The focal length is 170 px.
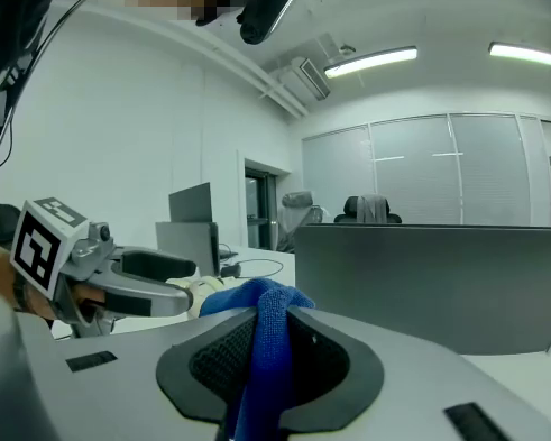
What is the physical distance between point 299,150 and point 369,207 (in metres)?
2.071

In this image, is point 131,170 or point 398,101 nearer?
point 131,170

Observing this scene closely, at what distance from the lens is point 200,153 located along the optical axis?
63.66 inches

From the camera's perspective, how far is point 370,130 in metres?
2.166

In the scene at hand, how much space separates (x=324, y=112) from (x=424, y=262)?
3.049 meters

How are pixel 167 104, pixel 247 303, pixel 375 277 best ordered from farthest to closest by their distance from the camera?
pixel 167 104 → pixel 375 277 → pixel 247 303

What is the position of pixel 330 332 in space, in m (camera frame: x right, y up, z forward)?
(0.029, -0.059, 0.077)

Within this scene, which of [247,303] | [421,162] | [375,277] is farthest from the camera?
[421,162]

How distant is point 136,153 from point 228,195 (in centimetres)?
104.0

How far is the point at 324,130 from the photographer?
259.1cm

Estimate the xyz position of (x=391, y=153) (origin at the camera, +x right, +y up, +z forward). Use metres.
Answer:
(1.618, 0.950, 2.040)

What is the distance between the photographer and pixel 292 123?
9.594 feet

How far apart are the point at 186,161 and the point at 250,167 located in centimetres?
117.0

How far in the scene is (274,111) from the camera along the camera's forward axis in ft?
8.625

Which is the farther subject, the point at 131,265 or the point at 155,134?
the point at 155,134

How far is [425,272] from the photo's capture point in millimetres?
230

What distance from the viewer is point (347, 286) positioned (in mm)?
321

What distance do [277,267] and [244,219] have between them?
1345mm

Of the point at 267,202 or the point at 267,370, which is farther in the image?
the point at 267,202

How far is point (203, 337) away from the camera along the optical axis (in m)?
0.073

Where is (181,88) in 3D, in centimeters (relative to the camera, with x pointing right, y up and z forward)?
(-96.8, 138.8, 136.9)

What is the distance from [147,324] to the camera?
13.85 inches

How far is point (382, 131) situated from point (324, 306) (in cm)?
268.1
